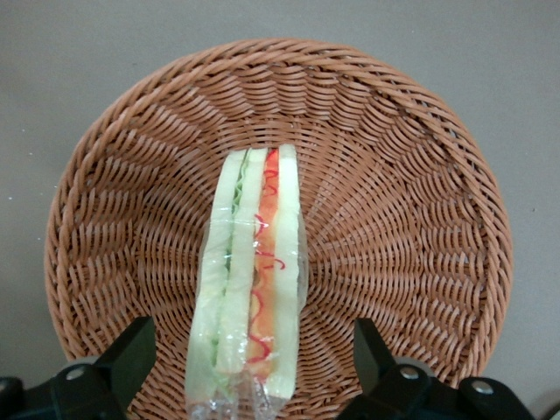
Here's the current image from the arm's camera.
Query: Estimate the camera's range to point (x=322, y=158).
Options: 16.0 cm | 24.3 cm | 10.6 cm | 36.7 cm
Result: 24.3 cm
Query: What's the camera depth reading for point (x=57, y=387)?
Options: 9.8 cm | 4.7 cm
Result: 9.8 cm
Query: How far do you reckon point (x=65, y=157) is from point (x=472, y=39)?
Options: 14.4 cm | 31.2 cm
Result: 31.2 cm
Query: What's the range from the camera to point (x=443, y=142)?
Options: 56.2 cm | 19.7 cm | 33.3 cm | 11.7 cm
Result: 19.7 cm
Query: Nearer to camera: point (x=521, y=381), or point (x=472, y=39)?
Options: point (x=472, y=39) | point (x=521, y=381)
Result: point (x=472, y=39)
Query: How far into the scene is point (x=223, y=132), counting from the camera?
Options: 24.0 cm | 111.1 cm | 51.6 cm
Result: 24.0 cm
